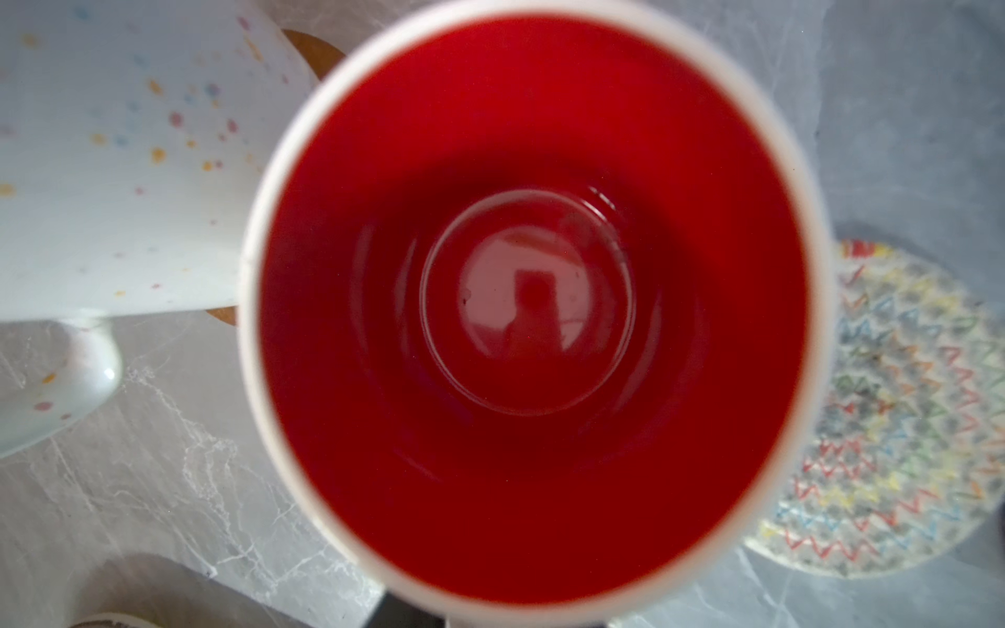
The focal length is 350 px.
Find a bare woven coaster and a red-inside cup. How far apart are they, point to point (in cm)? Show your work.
Bare woven coaster: at (895, 485), depth ≈ 11.6 cm
Red-inside cup: at (535, 280), depth ≈ 12.6 cm
Difference across the image ≈ 13.3 cm
Depth difference = 12.6 - 11.6 = 1.0 cm
Total distance = √(difference across the image² + depth difference²) = √(13.3² + 1.0²) = 13.3 cm
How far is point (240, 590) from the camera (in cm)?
15.5
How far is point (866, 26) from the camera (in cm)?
12.1
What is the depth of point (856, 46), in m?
0.121
